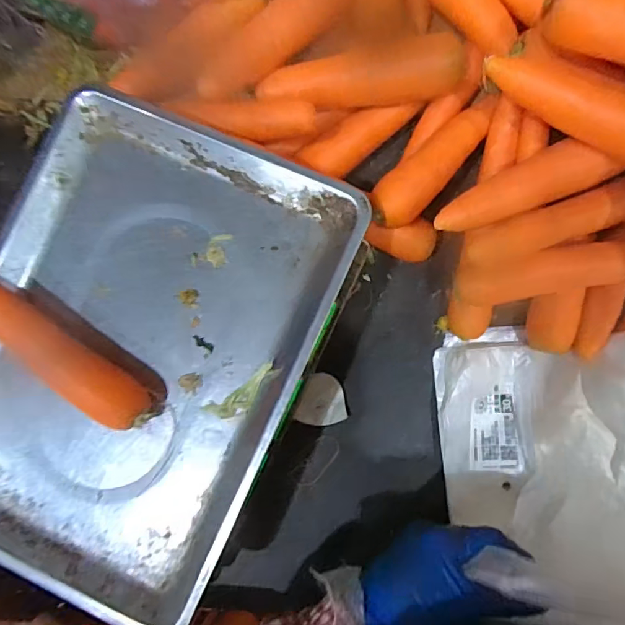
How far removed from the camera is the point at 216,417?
35.6 cm

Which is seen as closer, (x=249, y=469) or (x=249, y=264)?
(x=249, y=469)

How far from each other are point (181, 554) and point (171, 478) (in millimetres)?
53

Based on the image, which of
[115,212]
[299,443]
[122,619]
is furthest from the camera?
[299,443]

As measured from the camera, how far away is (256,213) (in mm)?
374

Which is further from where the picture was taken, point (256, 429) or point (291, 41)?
point (291, 41)

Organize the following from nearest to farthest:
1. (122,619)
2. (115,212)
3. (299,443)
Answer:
(122,619) < (115,212) < (299,443)

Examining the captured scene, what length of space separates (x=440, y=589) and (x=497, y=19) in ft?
1.330

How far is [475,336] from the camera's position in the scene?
41.3cm

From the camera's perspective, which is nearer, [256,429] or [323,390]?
[256,429]

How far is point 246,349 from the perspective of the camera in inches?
14.34

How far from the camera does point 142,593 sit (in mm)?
336

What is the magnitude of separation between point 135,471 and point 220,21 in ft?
1.168

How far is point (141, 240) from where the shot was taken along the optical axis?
38.4cm

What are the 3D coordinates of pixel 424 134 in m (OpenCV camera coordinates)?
(0.096, -0.150, 0.427)

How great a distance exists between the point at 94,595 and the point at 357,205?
0.324 meters

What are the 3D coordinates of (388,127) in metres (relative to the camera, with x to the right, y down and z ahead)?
(0.068, -0.161, 0.444)

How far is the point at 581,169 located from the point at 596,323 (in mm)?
123

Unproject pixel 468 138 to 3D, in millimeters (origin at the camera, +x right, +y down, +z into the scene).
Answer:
(125, -137, 399)

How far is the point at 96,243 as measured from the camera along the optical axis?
38.6cm

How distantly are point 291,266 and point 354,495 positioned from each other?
0.715 feet

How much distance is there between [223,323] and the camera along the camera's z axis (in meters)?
0.368

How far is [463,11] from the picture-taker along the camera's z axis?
1.274ft
